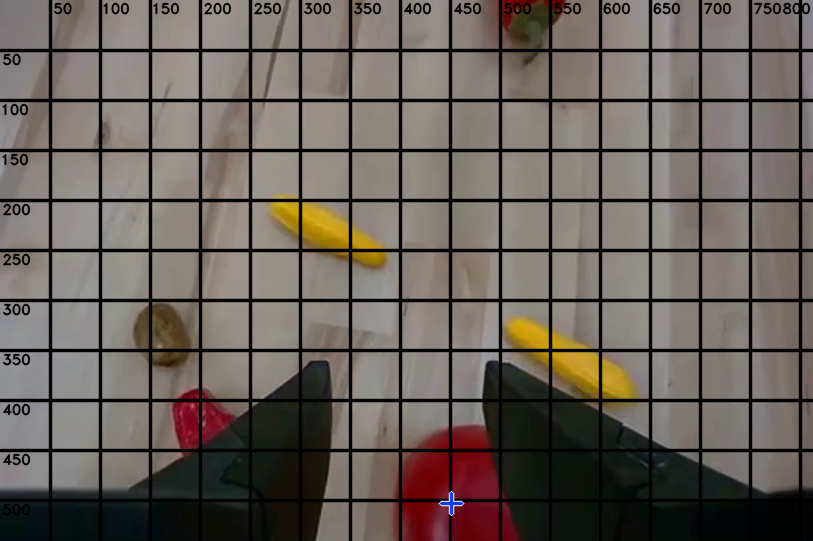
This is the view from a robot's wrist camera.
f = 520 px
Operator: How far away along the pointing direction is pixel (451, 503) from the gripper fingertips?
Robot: Around 5.0 centimetres.
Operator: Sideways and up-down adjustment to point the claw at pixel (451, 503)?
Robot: 2.1 centimetres to the right / 7.7 centimetres down.
